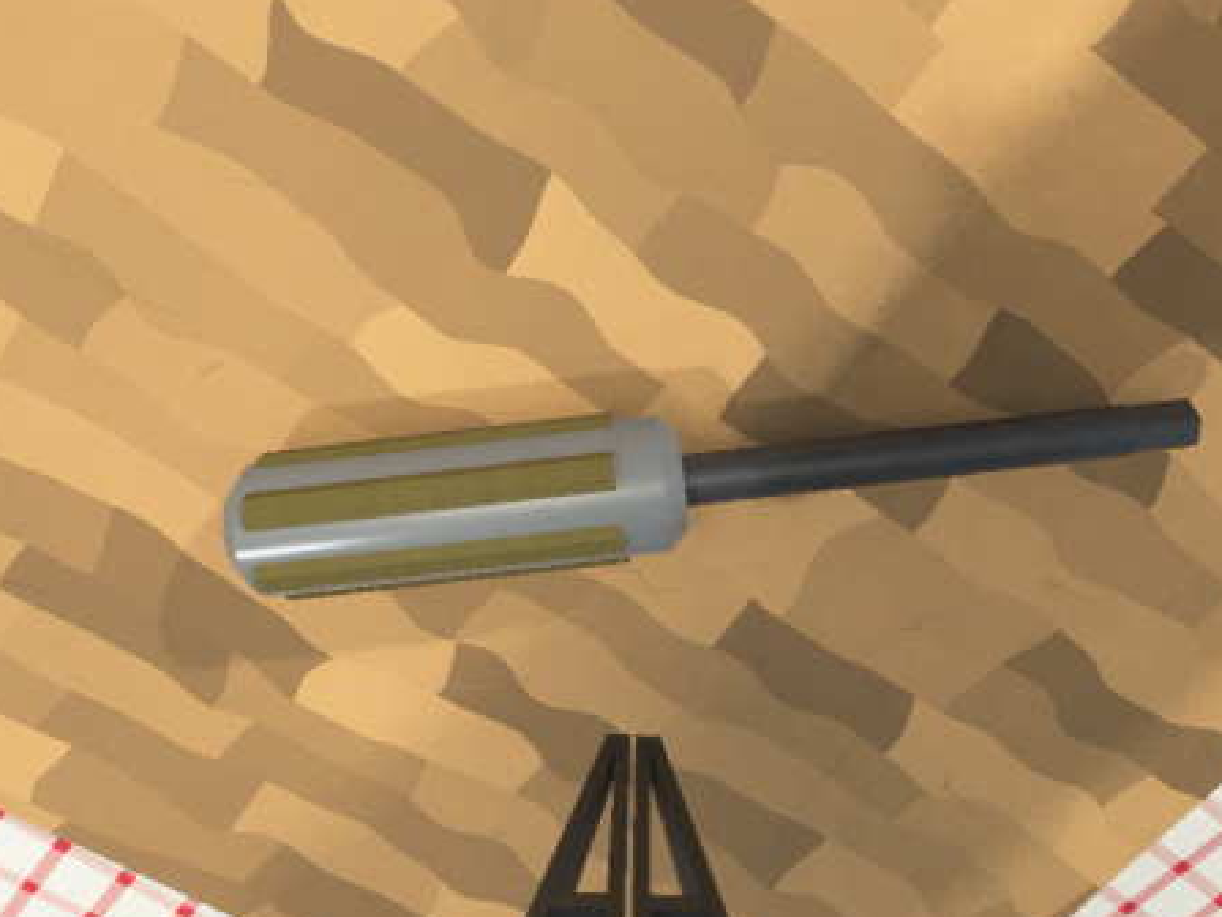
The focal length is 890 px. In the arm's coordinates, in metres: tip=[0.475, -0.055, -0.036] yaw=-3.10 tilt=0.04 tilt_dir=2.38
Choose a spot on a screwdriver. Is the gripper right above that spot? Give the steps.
Screwdriver: at (595, 489)
Going straight down, the gripper lands at: (630, 574)
Offset right in the image: about -0.006 m
Offset up in the image: about 0.025 m
Image right, in the arm's axes = (cos(yaw), sin(yaw)) = (cos(-3.10), sin(-3.10)) = (-0.999, -0.042)
Image up, in the arm's axes = (-sin(yaw), cos(yaw)) = (0.042, -0.999)
Move = offset right * image right + offset up * image up = -0.006 * (-0.999, -0.042) + 0.025 * (0.042, -0.999) = (0.007, -0.025) m
New position = tip + move = (0.475, -0.055) + (0.007, -0.025) = (0.482, -0.080) m
Length of the move = sqrt(0.007^2 + (-0.025)^2) = 0.026 m
Lined up (within 0.02 m)? 0.026 >= 0.02, so no
